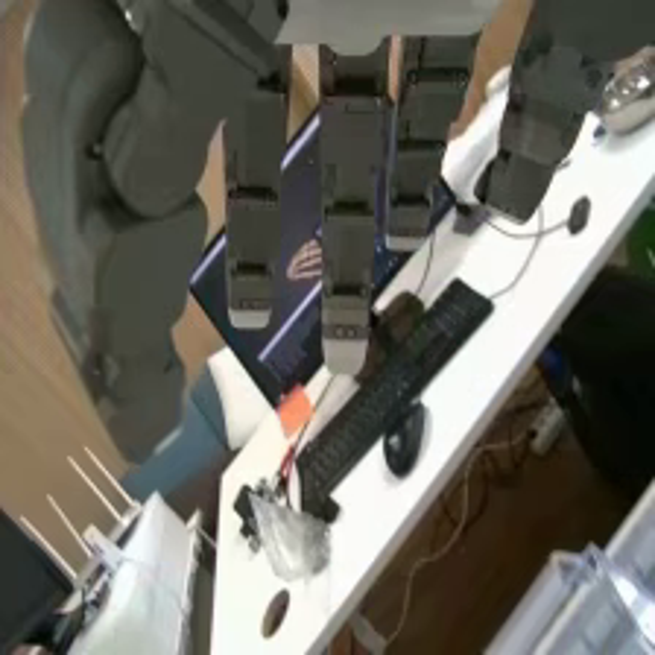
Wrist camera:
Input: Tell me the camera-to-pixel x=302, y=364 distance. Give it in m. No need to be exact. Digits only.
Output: 0.9
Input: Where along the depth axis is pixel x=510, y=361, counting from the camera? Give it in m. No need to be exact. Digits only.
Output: 0.7
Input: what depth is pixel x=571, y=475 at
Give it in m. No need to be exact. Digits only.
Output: 1.4
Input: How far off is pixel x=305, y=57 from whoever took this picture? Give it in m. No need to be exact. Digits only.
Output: 2.3
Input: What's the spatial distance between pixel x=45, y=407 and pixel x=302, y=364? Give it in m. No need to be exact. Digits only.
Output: 2.2
